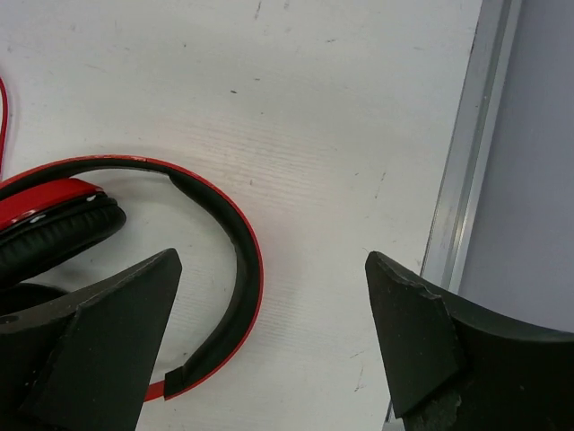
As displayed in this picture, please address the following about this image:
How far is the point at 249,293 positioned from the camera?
25.4 centimetres

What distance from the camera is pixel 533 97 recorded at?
0.31m

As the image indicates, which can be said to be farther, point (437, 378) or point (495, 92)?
point (495, 92)

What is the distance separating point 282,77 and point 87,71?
15.0 centimetres

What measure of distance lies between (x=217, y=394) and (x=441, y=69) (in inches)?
13.24

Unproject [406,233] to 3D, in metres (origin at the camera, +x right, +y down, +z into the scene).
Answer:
(0.104, 0.011, 0.305)

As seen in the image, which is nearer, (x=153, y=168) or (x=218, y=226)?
(x=153, y=168)

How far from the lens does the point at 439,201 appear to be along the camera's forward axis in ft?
1.02

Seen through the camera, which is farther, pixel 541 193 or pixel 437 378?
pixel 541 193

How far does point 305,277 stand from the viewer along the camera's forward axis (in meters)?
0.29

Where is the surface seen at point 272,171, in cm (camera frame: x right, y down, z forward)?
(-1.2, -4.1, 28.8)

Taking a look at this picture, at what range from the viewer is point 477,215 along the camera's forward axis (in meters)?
0.33

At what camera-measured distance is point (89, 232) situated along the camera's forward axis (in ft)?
0.68

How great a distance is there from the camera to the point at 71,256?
212mm

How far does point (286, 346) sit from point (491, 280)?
19.1 cm

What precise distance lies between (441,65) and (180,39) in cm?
22.1

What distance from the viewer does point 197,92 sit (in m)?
0.28

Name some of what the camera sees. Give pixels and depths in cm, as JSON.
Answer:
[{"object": "side rail", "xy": [462, 171], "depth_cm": 31.8}]
